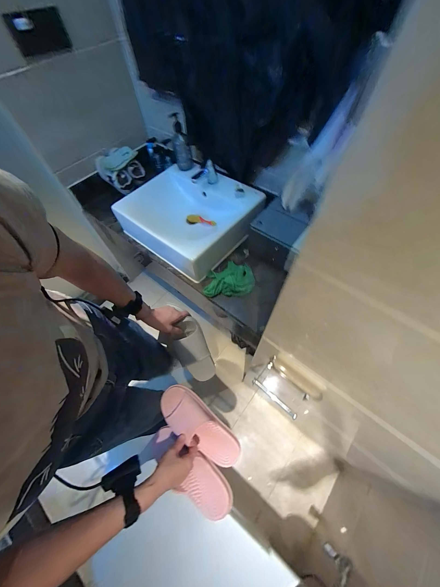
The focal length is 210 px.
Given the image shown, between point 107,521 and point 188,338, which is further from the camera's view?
point 188,338

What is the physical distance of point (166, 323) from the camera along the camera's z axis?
0.572 meters

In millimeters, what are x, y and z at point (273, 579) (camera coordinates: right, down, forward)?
(157, 840, 636)

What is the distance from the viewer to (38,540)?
315mm

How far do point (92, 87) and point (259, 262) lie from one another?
99.5cm

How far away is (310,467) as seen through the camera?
102.2cm

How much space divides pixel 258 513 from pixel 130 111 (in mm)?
1858

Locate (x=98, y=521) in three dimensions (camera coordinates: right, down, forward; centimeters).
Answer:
(-20.2, 37.7, 35.3)

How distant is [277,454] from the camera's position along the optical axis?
3.357ft

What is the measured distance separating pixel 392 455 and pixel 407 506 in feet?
0.706

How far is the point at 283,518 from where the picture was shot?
36.45 inches

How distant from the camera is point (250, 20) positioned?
48.6cm

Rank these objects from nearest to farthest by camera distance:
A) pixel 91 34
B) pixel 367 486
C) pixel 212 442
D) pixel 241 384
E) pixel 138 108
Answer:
1. pixel 212 442
2. pixel 91 34
3. pixel 367 486
4. pixel 138 108
5. pixel 241 384

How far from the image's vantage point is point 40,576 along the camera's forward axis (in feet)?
0.949

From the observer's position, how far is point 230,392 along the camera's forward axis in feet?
3.914

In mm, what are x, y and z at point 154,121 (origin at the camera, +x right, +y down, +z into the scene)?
(-304, -791, 957)

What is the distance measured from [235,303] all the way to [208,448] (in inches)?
16.71

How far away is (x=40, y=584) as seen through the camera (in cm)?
28.5

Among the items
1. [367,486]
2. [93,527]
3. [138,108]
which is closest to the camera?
[93,527]

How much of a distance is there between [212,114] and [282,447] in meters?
1.456

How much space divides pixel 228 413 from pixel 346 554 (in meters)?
0.604

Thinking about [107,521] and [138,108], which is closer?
[107,521]
